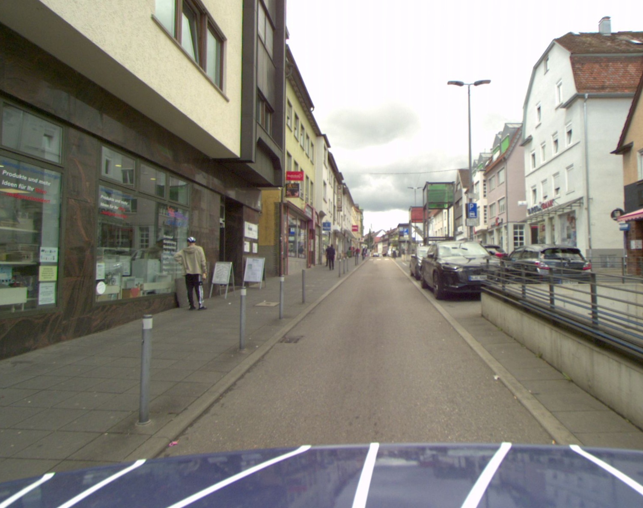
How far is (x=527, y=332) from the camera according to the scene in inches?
198

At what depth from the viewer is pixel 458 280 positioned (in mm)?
9567

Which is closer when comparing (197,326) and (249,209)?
(197,326)

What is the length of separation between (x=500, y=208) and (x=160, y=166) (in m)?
36.9

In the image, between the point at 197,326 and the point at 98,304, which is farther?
the point at 197,326

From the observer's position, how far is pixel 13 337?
5.68 m

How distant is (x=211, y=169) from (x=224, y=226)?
3.06 meters

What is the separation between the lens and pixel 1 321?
6448 millimetres

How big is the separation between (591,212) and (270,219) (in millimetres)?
18481

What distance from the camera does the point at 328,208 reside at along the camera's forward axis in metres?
35.6

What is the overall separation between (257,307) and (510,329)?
22.7 ft

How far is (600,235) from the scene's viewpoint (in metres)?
21.0

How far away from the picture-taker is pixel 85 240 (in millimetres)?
6972

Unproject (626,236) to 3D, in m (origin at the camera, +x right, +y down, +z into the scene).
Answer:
(15.12, -0.86, 17.29)

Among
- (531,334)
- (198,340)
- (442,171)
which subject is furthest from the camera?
(442,171)

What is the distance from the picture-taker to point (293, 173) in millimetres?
19516

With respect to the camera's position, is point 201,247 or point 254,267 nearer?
point 201,247

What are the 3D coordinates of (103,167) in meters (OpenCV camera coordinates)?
(-4.15, -1.69, 8.28)

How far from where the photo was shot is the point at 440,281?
973cm

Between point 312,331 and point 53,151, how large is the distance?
5122mm

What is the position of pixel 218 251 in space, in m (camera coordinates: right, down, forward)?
(-2.92, -0.08, 12.06)

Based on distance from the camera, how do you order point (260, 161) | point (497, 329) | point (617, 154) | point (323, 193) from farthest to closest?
point (323, 193), point (617, 154), point (260, 161), point (497, 329)

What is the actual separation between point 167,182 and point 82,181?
9.05 feet
